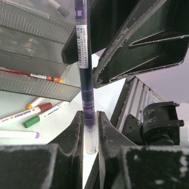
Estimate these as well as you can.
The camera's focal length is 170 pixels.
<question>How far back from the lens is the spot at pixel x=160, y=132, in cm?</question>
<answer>approximately 32.2 cm</answer>
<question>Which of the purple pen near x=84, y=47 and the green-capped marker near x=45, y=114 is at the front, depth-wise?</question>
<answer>the purple pen</answer>
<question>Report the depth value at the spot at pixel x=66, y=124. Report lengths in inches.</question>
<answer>approximately 14.5 in</answer>
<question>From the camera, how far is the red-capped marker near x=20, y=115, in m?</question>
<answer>approximately 0.313 m</answer>
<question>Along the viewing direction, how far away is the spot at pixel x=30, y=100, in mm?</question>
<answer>approximately 357 mm</answer>
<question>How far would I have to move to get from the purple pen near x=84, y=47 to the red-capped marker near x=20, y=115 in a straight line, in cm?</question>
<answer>approximately 24.8 cm</answer>
